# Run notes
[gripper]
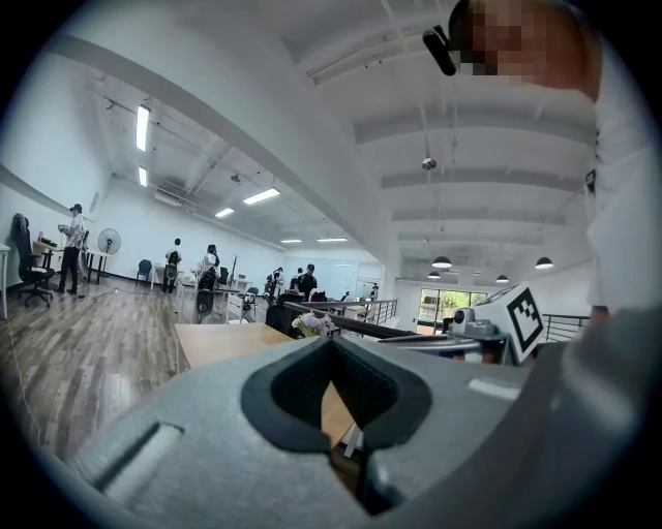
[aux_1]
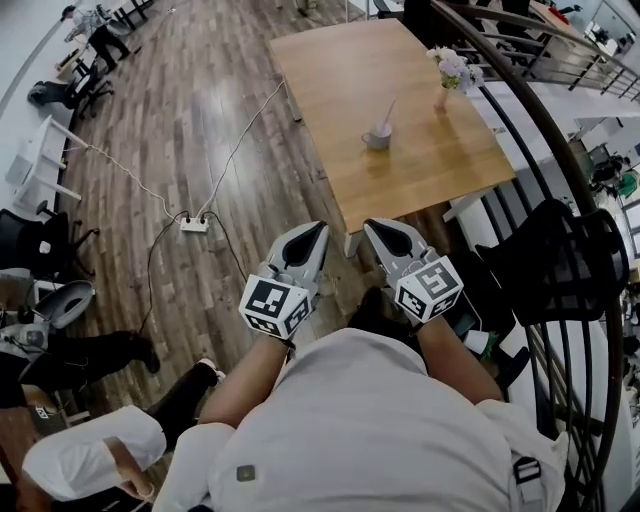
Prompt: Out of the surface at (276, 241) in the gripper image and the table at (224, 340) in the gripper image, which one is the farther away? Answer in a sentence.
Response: The surface at (276, 241) in the gripper image is further away.

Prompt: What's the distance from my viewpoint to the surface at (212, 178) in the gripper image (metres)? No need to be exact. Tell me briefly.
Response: Close to 3.5 meters.

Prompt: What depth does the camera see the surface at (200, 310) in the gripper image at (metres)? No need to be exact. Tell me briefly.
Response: Around 2.3 meters.

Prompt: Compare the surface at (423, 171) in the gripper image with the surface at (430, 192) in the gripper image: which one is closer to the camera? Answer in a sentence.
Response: The surface at (423, 171) in the gripper image is the nearer one.

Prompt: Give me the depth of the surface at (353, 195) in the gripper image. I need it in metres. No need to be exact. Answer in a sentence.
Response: That's 2.3 meters.

